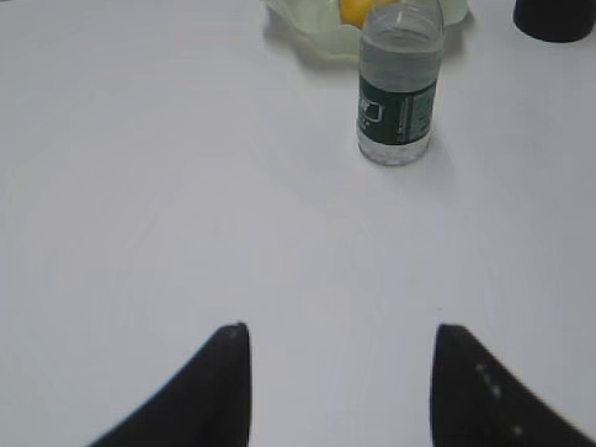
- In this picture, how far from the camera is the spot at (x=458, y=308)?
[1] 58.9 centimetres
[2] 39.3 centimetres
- 2
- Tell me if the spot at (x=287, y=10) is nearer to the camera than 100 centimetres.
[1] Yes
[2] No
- 1
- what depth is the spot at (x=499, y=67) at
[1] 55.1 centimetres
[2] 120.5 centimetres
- 1
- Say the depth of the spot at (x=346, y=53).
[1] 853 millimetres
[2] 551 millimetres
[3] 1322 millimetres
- 2
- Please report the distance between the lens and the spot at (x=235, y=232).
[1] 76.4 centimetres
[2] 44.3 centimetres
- 2
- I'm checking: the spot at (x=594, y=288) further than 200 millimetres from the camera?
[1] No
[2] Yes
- 2
